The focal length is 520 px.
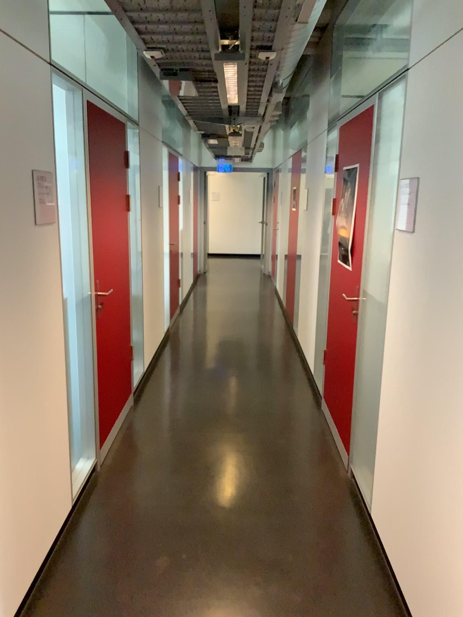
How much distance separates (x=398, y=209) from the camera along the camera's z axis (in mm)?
2162

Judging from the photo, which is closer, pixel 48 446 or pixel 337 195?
pixel 48 446

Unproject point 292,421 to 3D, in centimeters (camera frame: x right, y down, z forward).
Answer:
(45, 88, 378)

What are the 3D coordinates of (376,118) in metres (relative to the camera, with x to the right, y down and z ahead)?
(0.80, -1.00, 2.82)

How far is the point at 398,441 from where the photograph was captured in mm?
2160

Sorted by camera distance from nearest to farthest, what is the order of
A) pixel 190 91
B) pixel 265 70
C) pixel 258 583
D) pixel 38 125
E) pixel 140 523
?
1. pixel 38 125
2. pixel 258 583
3. pixel 140 523
4. pixel 265 70
5. pixel 190 91

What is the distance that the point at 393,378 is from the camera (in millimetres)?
2236

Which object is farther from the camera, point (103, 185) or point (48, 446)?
point (103, 185)

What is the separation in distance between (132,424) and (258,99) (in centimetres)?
243

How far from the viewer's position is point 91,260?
2.83 meters

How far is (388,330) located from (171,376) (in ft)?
8.84

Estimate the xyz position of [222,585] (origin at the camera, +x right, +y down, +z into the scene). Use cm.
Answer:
(-4, 120, 218)

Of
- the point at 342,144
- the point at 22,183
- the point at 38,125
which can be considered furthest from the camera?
the point at 342,144

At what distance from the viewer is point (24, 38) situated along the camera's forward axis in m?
1.94

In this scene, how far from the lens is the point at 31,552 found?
82.6 inches

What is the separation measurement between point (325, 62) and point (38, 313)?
340 cm

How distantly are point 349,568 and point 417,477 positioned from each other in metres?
0.68

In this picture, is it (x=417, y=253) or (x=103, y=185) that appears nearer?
(x=417, y=253)

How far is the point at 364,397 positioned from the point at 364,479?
44cm

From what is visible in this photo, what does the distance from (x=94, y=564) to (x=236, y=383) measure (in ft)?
7.64

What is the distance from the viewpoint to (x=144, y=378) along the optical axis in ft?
14.9

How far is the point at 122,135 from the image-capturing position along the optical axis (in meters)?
3.52

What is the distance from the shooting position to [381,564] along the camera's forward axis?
7.50 feet
